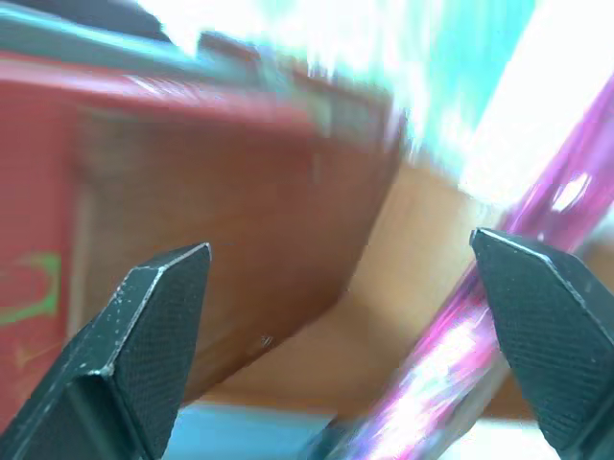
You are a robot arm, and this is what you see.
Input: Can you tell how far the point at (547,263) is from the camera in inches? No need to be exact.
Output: About 3 inches
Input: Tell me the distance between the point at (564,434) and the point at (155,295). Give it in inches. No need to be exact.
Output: About 3 inches
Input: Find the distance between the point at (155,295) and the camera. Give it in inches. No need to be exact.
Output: About 3 inches
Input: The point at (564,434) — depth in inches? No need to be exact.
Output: About 3 inches
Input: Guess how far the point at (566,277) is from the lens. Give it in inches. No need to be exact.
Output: About 3 inches
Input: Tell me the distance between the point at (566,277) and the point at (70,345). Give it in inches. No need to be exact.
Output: About 4 inches
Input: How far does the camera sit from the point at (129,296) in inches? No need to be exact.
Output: About 3 inches
